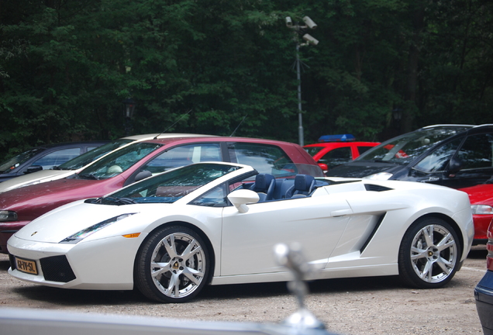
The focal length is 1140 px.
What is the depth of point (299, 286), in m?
2.676
